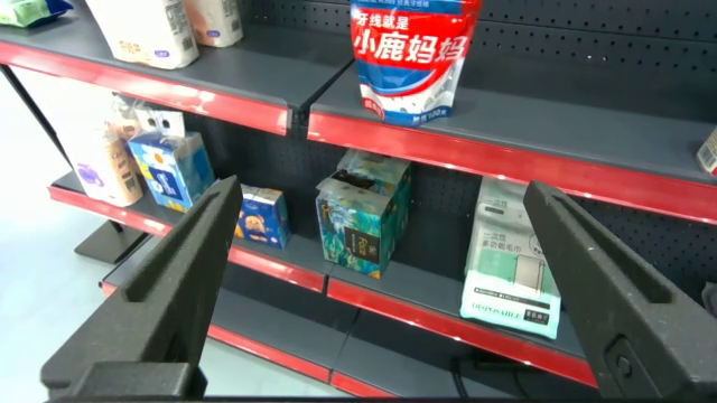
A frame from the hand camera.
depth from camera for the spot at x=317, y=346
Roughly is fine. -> 1002 mm from the camera.
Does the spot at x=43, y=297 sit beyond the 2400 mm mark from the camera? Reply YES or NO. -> NO
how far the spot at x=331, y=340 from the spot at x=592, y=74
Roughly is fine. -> 851 mm
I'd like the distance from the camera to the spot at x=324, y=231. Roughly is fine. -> I'd say 730 mm.
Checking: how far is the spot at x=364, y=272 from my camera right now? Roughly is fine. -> The camera is 766 mm from the spot at x=364, y=272.
